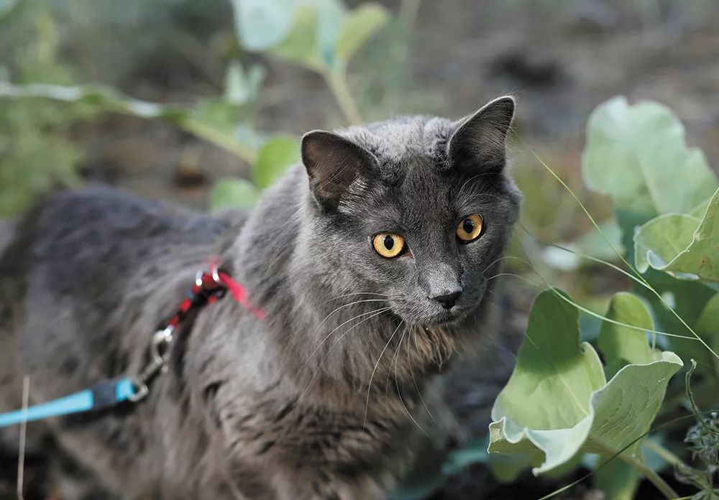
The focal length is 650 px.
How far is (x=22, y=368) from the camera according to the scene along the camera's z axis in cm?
220

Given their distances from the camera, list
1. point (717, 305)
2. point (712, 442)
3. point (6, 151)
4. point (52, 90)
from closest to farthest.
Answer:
point (712, 442)
point (717, 305)
point (52, 90)
point (6, 151)

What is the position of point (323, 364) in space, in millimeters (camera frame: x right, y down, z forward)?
(-90, 286, 1623)

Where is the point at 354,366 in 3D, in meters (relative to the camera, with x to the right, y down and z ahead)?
(-0.01, 0.29, 1.62)

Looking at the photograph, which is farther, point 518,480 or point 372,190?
point 518,480

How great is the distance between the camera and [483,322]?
1.71 metres

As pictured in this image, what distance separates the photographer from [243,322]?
5.76 feet

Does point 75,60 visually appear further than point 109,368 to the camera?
Yes

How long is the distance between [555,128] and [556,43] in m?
1.34

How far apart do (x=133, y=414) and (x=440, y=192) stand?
1260mm

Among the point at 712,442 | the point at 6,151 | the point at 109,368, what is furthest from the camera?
the point at 6,151

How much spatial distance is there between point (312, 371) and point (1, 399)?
133 centimetres

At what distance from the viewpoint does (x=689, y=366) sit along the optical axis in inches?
69.6

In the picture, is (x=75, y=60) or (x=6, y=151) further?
(x=75, y=60)

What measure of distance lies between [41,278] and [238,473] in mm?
970

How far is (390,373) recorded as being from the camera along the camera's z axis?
166 centimetres

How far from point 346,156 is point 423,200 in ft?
0.62

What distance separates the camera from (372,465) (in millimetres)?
1857

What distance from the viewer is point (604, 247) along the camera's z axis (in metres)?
2.54

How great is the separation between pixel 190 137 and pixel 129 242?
2600mm

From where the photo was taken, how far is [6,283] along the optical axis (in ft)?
7.32

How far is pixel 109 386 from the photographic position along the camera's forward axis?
1.96m

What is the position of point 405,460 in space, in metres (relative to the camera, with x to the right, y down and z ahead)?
(0.14, 0.63, 1.95)
